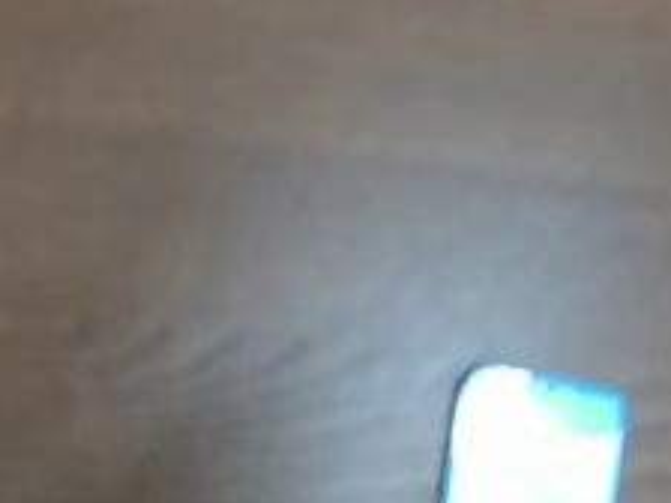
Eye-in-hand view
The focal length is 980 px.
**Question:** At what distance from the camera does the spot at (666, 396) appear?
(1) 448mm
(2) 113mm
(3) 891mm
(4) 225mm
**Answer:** 1

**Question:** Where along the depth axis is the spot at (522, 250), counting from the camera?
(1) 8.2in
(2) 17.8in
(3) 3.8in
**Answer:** 2

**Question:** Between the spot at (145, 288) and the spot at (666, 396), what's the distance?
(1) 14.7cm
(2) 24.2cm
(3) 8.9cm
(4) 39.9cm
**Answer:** 2

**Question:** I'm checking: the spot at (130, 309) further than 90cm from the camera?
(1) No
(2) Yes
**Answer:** 1

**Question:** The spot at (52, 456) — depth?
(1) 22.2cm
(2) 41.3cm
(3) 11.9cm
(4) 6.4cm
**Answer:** 2

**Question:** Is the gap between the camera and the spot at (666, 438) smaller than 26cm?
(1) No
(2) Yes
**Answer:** 1

